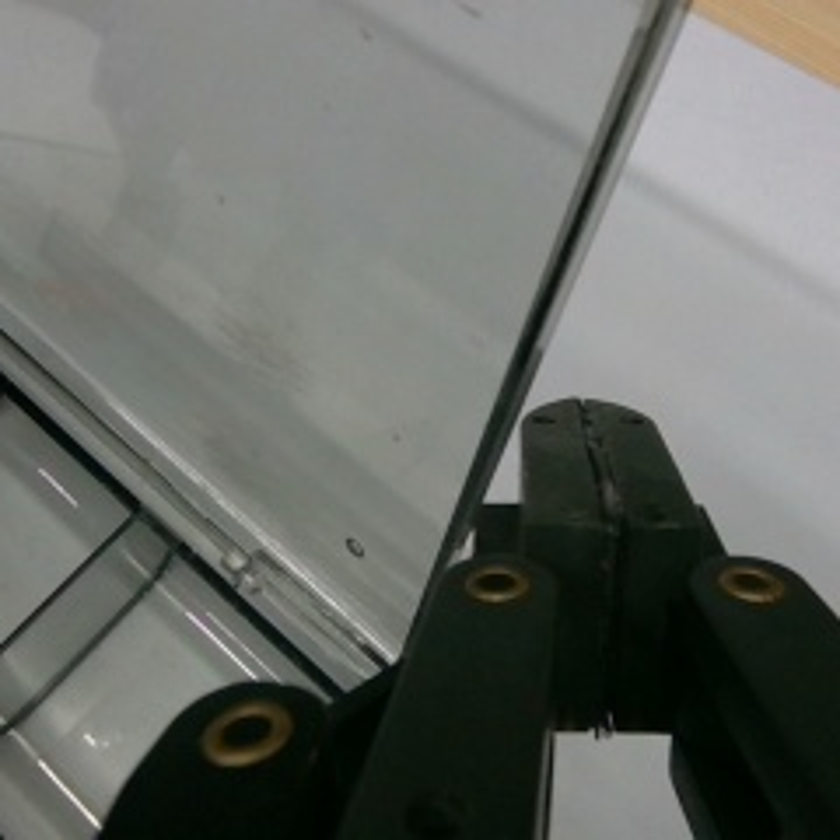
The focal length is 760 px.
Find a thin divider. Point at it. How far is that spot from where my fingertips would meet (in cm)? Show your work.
Where the fingertips would meet: at (577, 463), depth ≈ 11.2 cm
Thin divider: at (40, 652), depth ≈ 15.5 cm
Ahead = object depth - fingertip depth = 15.5 - 11.2 = 4.3 cm
Right of the fingertips ≈ -10.7 cm
Down from the fingertips ≈ 4.2 cm
Distance = √(ahead² + right² + down²) = √(4.3² + (-10.7)² + 4.2²) = 12.3 cm
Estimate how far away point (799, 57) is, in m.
0.247
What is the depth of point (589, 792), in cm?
14.8
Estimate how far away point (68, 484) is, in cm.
16.9
